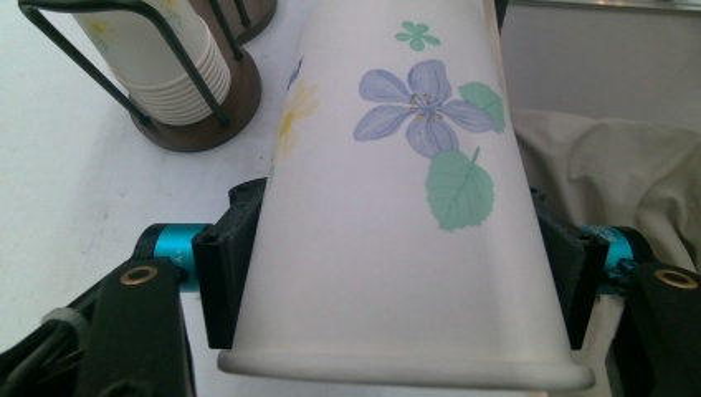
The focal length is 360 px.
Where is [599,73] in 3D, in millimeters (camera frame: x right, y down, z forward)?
(690, -341, 975)

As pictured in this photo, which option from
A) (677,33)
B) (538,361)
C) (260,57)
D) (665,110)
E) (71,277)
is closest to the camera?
(538,361)

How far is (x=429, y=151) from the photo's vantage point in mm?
74

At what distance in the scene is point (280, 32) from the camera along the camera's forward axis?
0.32 metres

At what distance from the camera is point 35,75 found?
31.5 centimetres

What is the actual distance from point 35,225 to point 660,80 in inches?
51.91

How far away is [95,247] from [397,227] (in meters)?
0.27

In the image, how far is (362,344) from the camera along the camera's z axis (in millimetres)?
59

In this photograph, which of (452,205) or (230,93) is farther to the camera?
(230,93)

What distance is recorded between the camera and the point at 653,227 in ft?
1.20

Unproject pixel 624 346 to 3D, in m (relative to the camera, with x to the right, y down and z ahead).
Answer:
(0.047, 0.025, 0.060)

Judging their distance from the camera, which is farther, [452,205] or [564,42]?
[564,42]

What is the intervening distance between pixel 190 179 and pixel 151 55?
0.09 metres

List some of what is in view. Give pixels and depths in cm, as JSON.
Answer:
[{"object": "cup", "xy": [395, 205], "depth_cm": 7.0}]

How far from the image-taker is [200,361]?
0.22 metres

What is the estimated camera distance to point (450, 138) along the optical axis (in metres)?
0.08

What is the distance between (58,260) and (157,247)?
0.25m

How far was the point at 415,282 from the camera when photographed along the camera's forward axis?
64 mm
